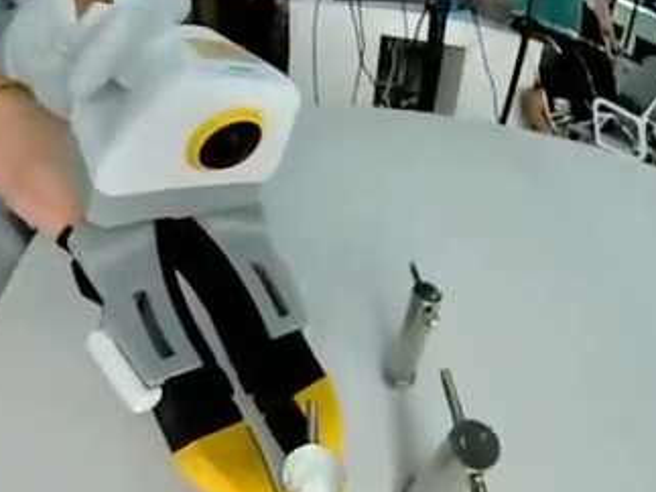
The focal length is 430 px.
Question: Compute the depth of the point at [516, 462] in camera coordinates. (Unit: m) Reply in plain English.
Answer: Relative to the camera, the point at [516, 462] sits at a depth of 0.18 metres.

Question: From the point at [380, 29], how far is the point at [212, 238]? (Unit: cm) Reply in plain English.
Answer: Straight-line distance, the point at [380, 29] to the point at [212, 238]: 190 centimetres.

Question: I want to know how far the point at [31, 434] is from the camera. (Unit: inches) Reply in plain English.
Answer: The range from the camera to the point at [31, 434] is 7 inches.

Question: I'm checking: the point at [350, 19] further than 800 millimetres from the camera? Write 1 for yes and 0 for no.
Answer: 1

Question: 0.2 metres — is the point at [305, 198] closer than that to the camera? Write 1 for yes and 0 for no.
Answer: 0

